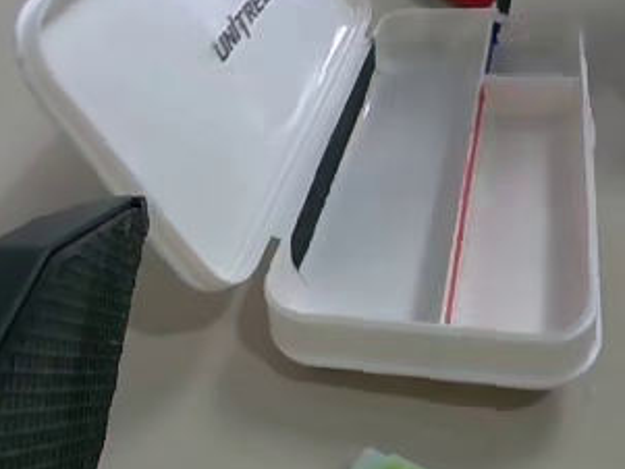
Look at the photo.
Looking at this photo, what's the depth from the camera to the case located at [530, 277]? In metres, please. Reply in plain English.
It's roughly 0.242 m from the lens.

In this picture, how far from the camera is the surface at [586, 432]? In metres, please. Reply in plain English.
The surface at [586, 432] sits about 0.198 m away.

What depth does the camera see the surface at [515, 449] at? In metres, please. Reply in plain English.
About 0.198 m.

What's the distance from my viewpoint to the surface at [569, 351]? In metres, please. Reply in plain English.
Approximately 0.195 m.

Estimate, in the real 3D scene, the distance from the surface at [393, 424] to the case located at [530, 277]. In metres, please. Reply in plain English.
roughly 0.067 m

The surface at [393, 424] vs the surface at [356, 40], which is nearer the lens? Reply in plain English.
The surface at [393, 424], I think.

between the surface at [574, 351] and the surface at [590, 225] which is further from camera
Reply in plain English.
It would be the surface at [590, 225].

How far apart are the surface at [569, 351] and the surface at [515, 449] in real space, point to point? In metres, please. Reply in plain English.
Close to 0.027 m.

